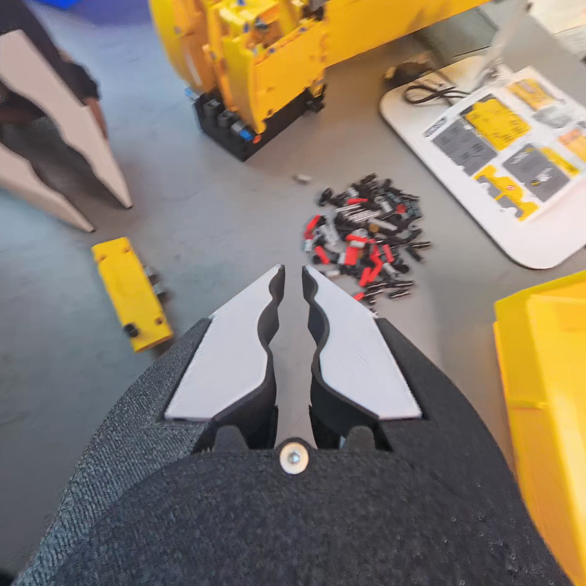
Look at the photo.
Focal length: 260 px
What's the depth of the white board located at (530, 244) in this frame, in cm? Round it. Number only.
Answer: 21
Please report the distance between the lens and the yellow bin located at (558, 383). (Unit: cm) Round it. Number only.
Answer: 13
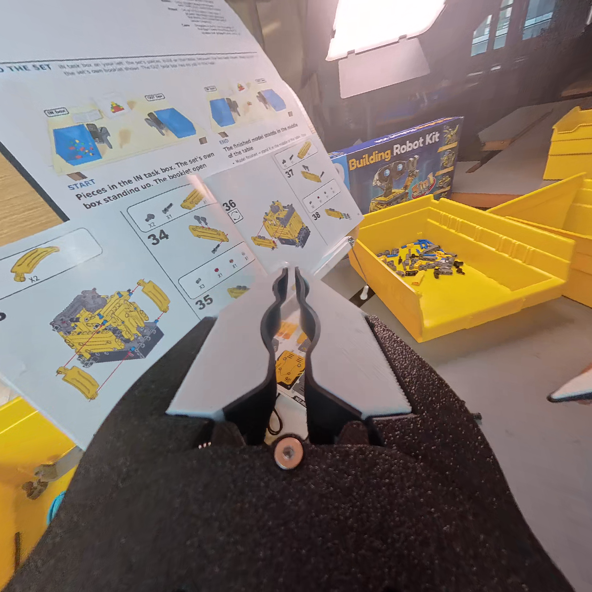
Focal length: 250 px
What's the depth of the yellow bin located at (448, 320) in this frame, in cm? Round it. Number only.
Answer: 32
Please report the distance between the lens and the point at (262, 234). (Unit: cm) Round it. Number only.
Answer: 25
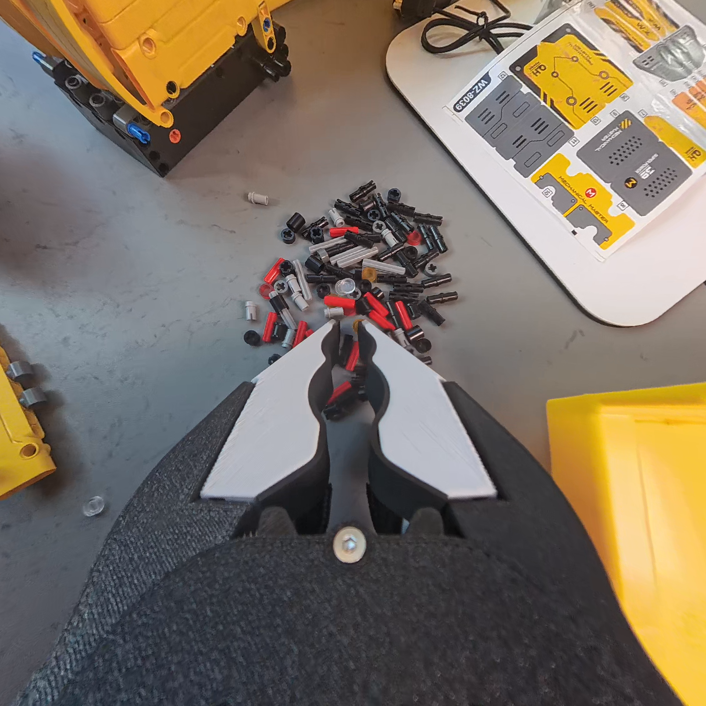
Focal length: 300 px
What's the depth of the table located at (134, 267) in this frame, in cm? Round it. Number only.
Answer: 16
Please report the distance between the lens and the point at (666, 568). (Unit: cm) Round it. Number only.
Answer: 14
